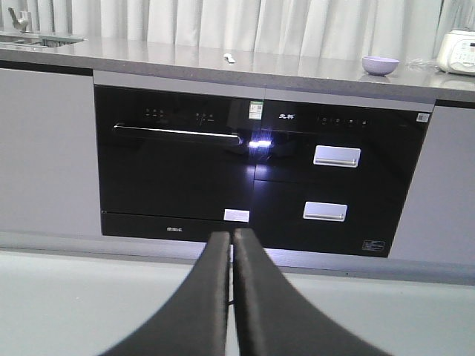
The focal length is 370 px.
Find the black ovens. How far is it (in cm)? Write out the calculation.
Position in the image: (177, 171)
Edge pixels: (99, 160), (408, 185)
Apparent span = √((408 − 99)² + (185 − 160)²) = 310 px
Real span ≈ 115.6 cm
Depth = focal length × real span / apparent span = 370 × 115.6 / 310 = 138.0 cm
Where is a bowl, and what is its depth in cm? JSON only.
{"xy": [380, 64], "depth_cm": 133.4}
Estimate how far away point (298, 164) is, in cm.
137.1
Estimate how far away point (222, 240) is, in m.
0.11
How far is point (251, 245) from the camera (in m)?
0.10
